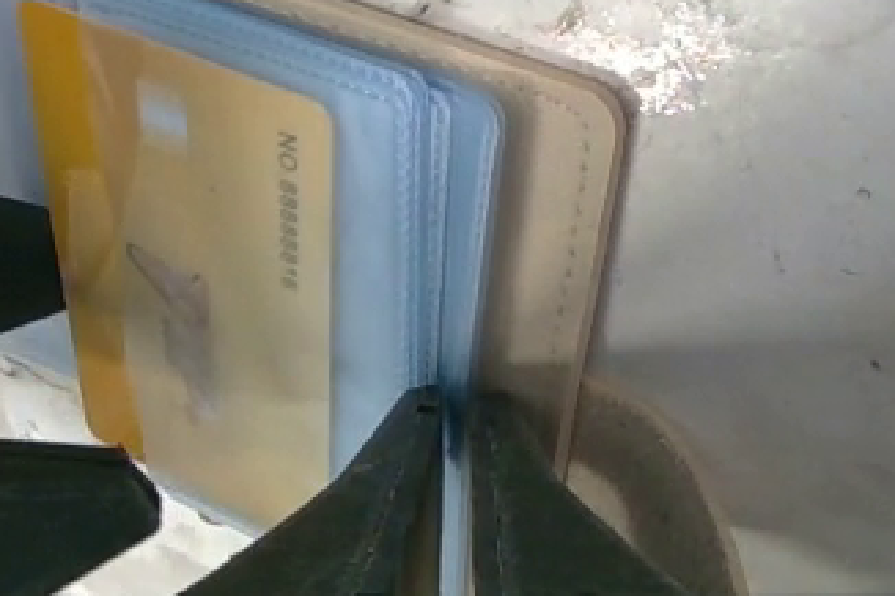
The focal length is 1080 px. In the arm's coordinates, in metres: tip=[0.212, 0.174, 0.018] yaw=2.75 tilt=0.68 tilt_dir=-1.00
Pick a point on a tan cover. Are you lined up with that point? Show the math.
Tan cover: at (564, 199)
Where the gripper would land if lowered straight down: (489, 389)
Offset right in the image ≈ 0.014 m
Offset up in the image ≈ 0.034 m
Image right, in the arm's axes = (cos(yaw), sin(yaw)) = (cos(2.75), sin(2.75)) = (-0.924, 0.382)
Image up, in the arm's axes = (-sin(yaw), cos(yaw)) = (-0.382, -0.924)
Move = offset right · image right + offset up · image up = 0.014 · (-0.924, 0.382) + 0.034 · (-0.382, -0.924) = (-0.026, -0.026) m
Target = tip + move = (0.212, 0.174) + (-0.026, -0.026) = (0.186, 0.148) m
Distance to move = √((-0.026)² + (-0.026)²) = 0.037 m
Lined up (within 0.02 m)? 0.037 ≥ 0.02, so no
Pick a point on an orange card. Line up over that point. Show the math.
Orange card: at (193, 267)
Where the gripper would land if lowered straight down: (489, 389)
Offset right in the image ≈ -0.042 m
Offset up in the image ≈ 0.014 m
Image right, in the arm's axes = (cos(yaw), sin(yaw)) = (cos(2.75), sin(2.75)) = (-0.924, 0.382)
Image up, in the arm's axes = (-sin(yaw), cos(yaw)) = (-0.382, -0.924)
Move = offset right · image right + offset up · image up = -0.042 · (-0.924, 0.382) + 0.014 · (-0.382, -0.924) = (0.033, -0.029) m
Target = tip + move = (0.212, 0.174) + (0.033, -0.029) = (0.245, 0.145) m
Distance to move = √(0.033² + (-0.029)²) = 0.044 m
Already lined up (within 0.02 m)? 0.044 ≥ 0.02, so no
